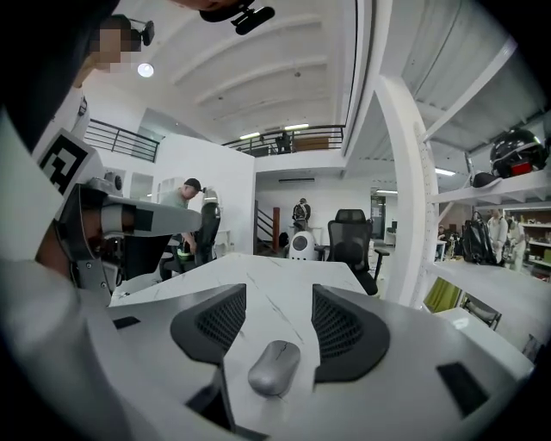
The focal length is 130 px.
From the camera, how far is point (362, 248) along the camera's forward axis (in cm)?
125.9

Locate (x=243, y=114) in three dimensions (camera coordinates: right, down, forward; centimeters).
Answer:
(-153.4, -498.5, 491.9)

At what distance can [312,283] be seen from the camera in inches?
17.73

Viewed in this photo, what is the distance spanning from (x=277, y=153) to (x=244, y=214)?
2708 mm

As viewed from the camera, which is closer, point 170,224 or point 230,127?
point 170,224

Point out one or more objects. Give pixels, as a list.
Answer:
- mouse [275, 368]

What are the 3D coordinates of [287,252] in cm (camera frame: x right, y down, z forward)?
(14.7, 39.3, 161.0)

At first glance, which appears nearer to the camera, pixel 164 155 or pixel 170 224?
pixel 170 224

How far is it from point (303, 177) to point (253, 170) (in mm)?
2689

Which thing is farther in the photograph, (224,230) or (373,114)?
(224,230)

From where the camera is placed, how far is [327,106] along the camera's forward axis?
4.296 meters

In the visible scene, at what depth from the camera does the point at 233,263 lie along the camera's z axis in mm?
653

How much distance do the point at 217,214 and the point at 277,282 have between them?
126.0 cm

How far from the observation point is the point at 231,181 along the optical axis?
220.6 cm

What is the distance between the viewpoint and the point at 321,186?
430.3cm

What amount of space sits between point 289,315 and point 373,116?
2.216m

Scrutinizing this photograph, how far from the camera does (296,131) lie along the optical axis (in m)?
3.487

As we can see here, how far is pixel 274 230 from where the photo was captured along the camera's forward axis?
3484mm
